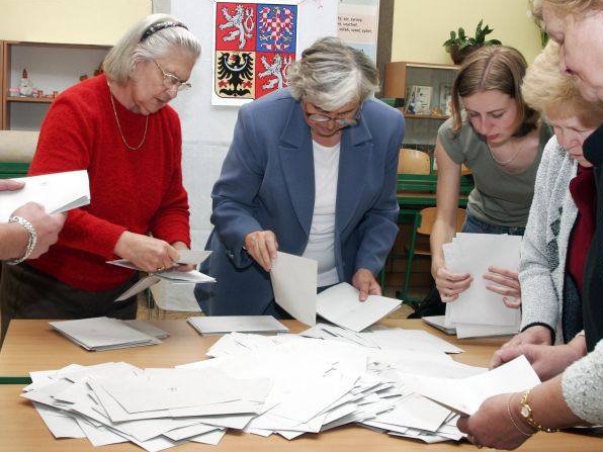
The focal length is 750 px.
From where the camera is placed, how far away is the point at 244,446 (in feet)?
4.79

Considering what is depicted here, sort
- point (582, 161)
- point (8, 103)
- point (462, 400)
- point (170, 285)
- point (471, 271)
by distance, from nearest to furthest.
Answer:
point (462, 400), point (582, 161), point (471, 271), point (170, 285), point (8, 103)

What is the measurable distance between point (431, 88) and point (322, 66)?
526 centimetres

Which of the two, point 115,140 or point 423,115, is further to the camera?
point 423,115

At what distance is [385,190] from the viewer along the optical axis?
2.59 m

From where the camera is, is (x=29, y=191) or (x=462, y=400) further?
(x=29, y=191)

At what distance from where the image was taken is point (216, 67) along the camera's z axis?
3753 millimetres

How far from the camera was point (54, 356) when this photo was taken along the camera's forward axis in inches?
74.4

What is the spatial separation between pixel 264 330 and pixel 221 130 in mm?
1885

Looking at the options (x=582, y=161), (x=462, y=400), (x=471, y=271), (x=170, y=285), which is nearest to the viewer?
(x=462, y=400)

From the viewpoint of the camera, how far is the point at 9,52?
6.72 m

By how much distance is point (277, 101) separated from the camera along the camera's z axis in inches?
97.2

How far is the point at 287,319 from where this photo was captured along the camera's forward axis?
2566mm

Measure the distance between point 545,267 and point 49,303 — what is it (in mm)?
1507

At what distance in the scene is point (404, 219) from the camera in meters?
6.75

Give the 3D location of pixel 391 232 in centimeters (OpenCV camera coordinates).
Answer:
(31, 2, 256)

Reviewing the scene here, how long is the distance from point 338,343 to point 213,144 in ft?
6.79

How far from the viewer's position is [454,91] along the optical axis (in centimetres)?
255

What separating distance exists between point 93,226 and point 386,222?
0.98 meters

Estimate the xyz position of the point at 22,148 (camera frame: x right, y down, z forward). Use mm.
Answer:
(-1988, -556, 5353)

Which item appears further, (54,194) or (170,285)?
(170,285)

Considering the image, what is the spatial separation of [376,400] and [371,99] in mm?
1232

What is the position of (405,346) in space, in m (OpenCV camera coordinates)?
(0.29, 0.34, 2.12)
